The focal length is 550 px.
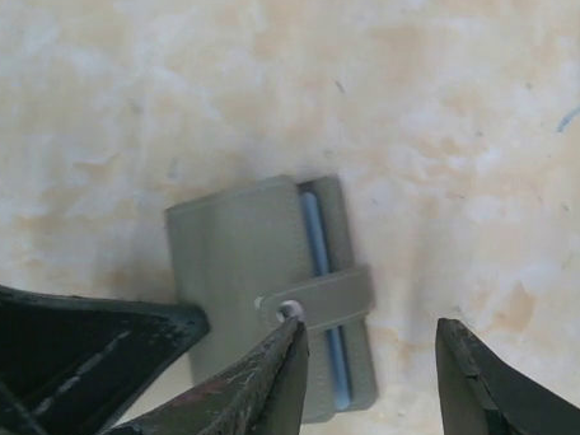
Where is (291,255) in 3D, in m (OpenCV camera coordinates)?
(0.001, 0.016, 0.233)

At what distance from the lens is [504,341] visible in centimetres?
21.7

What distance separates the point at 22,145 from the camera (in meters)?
0.318

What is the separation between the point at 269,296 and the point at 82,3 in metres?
0.190

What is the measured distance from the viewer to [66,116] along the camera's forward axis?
1.013 feet

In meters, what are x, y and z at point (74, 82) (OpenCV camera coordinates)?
(-0.108, -0.069, 0.309)

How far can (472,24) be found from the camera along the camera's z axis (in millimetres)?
234

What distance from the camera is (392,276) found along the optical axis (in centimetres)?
23.8

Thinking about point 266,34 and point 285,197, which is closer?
point 285,197

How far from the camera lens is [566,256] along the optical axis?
8.31 inches

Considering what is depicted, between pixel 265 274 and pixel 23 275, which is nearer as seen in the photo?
pixel 265 274

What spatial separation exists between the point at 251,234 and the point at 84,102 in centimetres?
12.5

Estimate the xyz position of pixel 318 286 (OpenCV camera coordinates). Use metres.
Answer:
(0.012, 0.028, 0.224)

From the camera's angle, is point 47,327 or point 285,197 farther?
point 285,197

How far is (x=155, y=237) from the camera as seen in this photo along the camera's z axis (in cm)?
28.3

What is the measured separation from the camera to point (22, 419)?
0.198 meters

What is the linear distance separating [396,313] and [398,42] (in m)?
0.121

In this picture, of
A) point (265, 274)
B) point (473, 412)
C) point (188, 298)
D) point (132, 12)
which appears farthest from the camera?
point (132, 12)

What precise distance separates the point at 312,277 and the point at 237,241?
3.8 centimetres

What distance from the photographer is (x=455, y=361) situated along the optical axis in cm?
10.7

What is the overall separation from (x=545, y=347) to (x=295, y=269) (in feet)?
0.357

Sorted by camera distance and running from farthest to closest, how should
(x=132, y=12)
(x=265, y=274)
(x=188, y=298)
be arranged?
(x=132, y=12)
(x=188, y=298)
(x=265, y=274)

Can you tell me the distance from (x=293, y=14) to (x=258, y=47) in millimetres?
22
